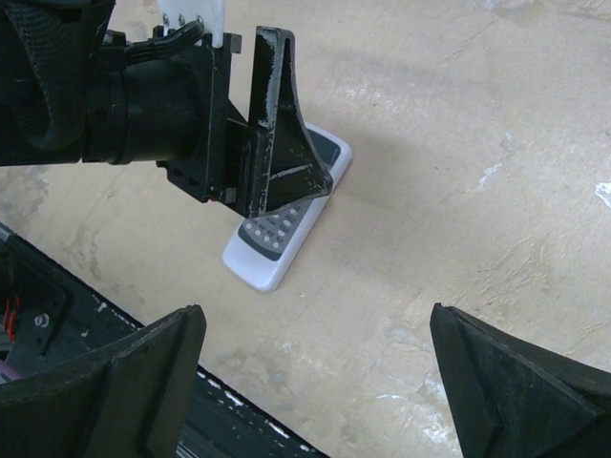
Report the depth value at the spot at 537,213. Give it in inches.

10.5 in from the camera.

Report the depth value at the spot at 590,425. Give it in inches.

2.4 in from the camera.

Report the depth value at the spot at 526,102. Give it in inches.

11.0 in from the camera.

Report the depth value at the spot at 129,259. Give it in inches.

16.0 in from the camera.

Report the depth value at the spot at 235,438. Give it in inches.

13.0 in from the camera.

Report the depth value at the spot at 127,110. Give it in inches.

7.6 in from the camera.

